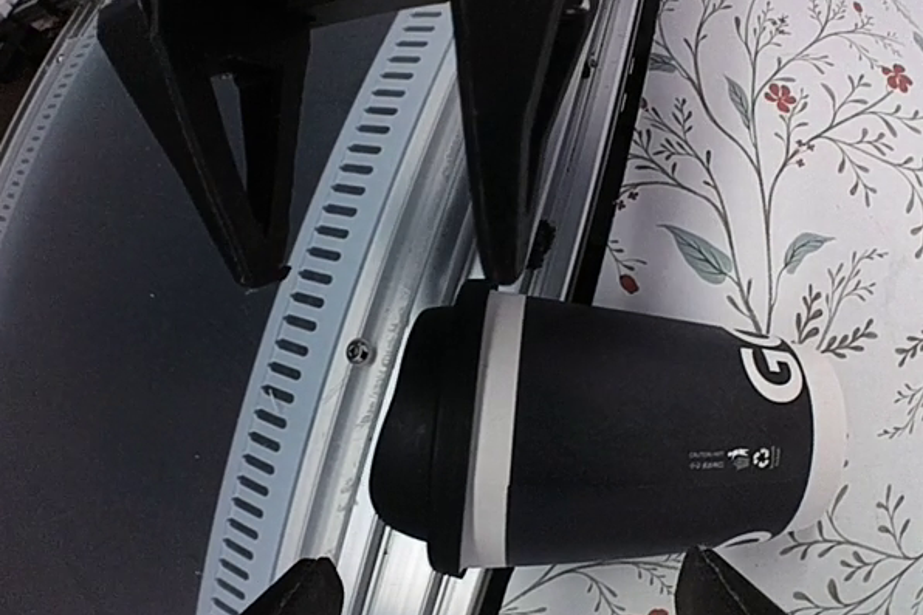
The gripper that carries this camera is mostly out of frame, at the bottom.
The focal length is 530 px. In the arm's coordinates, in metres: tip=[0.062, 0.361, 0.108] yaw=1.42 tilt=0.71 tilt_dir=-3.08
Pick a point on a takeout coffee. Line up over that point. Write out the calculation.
Takeout coffee: pixel (620, 443)
Where the gripper would land: (526, 554)
Offset right in the picture: about 0.024 m
Offset up in the picture: about 0.028 m
Picture right, in the arm's axes = (cos(yaw), sin(yaw)) = (cos(1.42), sin(1.42)) = (0.150, 0.989)
Picture up, in the arm's axes = (-sin(yaw), cos(yaw)) = (-0.989, 0.150)
Move = offset right * picture right + offset up * picture up = 0.024 * (0.150, 0.989) + 0.028 * (-0.989, 0.150) = (-0.024, 0.028) m
Goal = tip + move = (0.062, 0.361) + (-0.024, 0.028) = (0.038, 0.389) m
Distance to move = sqrt((-0.024)^2 + 0.028^2) = 0.037 m
Already lined up (within 0.02 m)? 0.037 >= 0.02, so no
